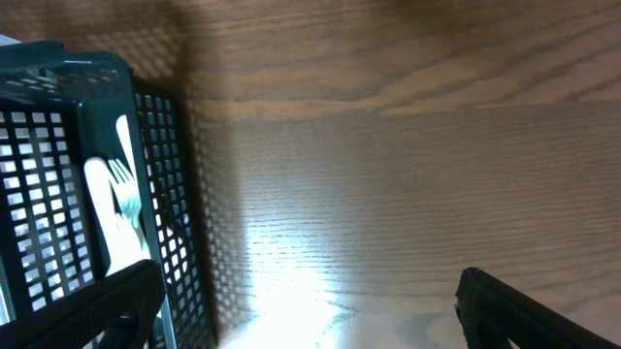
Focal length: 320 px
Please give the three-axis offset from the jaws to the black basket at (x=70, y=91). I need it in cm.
19.6 centimeters left, 2.6 centimeters up, 18.7 centimeters forward
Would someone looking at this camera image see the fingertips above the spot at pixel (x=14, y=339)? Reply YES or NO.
YES
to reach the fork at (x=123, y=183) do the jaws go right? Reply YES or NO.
NO
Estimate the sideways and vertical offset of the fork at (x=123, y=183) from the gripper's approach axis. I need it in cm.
17.0 centimeters left, 5.7 centimeters down
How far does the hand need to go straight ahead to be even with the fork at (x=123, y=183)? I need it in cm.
approximately 18.4 centimeters
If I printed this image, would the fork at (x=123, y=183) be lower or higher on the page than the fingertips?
higher
